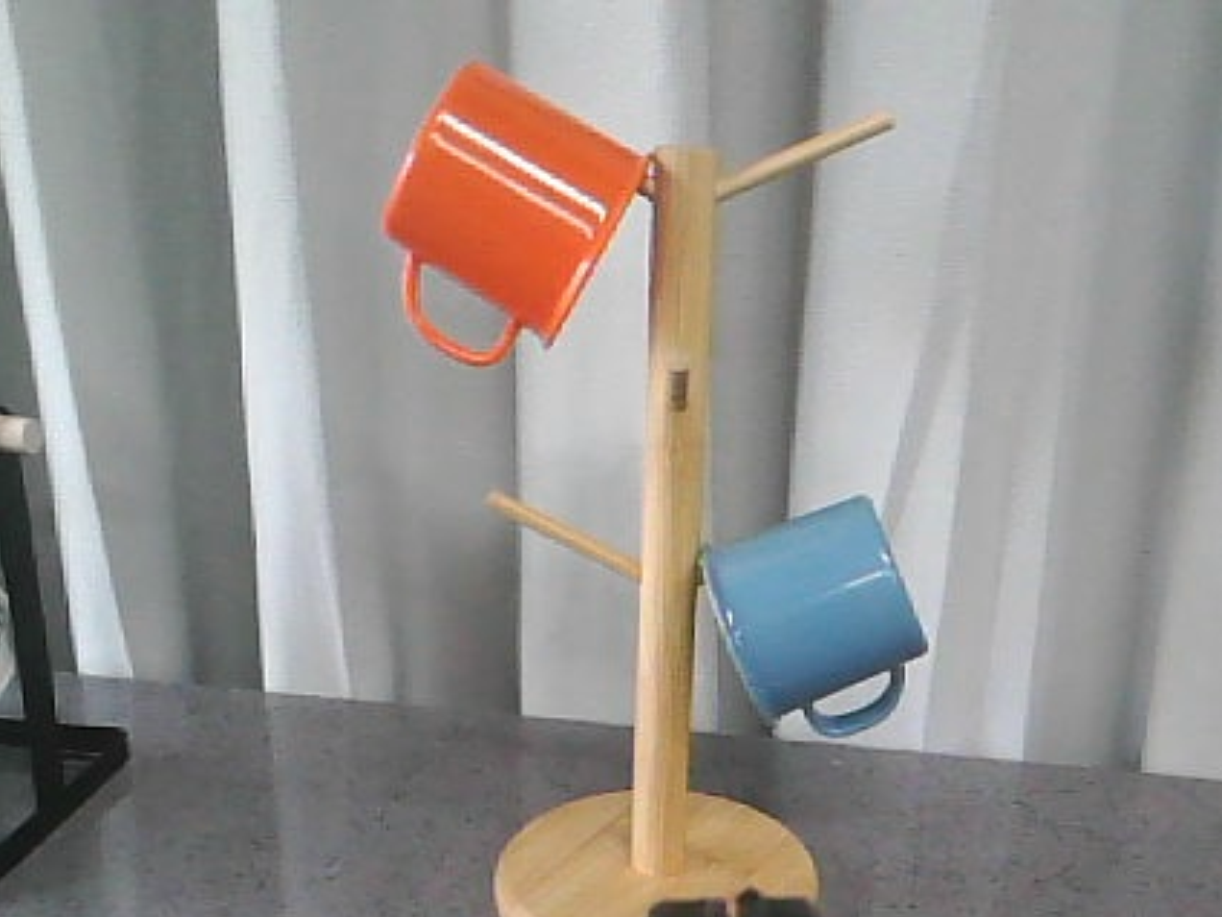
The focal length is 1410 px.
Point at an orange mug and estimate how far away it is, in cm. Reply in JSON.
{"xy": [514, 194], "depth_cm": 45.3}
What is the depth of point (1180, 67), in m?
0.579
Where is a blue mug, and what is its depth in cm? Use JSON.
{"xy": [808, 598], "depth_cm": 50.4}
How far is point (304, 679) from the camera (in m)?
0.743
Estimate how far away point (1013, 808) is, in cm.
65.8
